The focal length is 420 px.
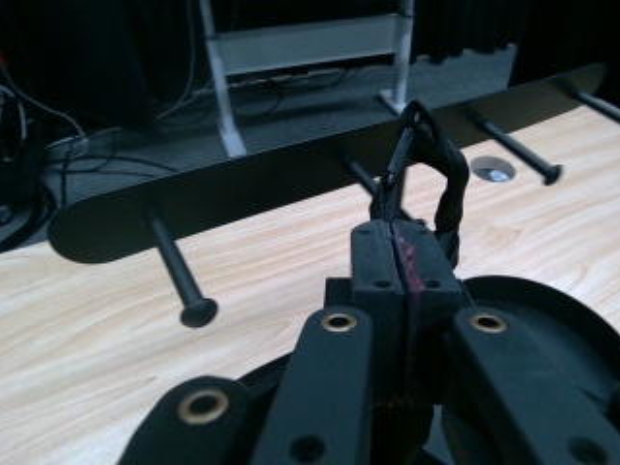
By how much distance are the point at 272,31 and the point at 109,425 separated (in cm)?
146.5

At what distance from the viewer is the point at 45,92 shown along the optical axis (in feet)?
5.282

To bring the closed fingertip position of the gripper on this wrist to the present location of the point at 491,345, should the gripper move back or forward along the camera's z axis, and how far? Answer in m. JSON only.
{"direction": "back", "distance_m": 0.049}

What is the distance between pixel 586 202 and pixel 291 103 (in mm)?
1588

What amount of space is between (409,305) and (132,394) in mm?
265

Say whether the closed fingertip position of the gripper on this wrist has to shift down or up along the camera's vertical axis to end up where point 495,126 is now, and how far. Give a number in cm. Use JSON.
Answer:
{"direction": "up", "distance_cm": 5.1}

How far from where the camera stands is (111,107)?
1547 millimetres

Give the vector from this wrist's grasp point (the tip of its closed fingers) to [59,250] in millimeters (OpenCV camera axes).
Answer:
(-88, -3, 9)

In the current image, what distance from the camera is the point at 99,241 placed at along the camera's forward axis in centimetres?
12.5

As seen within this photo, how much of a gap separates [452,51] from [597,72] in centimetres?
224.9

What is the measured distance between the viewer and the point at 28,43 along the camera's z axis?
151.0 centimetres

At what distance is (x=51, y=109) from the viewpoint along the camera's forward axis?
162.0cm

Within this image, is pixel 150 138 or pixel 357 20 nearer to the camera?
pixel 357 20

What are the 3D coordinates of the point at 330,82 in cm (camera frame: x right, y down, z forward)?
(10.1, -71.3, 199.6)

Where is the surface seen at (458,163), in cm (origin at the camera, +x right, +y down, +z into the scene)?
(4.9, -2.3, 13.4)

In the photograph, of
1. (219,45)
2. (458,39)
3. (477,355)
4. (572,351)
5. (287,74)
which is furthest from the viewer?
(458,39)

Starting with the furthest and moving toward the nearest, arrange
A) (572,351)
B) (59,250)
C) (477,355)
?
(572,351) > (59,250) > (477,355)

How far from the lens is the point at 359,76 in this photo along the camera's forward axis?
2035 millimetres

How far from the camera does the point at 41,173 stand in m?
1.541

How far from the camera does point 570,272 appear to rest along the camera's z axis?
339 millimetres

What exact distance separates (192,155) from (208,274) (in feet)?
4.315

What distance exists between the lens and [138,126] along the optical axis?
5.077 feet

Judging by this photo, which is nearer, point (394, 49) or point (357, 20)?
point (357, 20)

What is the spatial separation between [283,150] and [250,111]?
5.799 feet

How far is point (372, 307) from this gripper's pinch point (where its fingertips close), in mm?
33

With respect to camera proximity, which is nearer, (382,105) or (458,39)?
(382,105)

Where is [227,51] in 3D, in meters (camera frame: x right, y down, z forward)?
(-0.282, -0.630, 1.490)
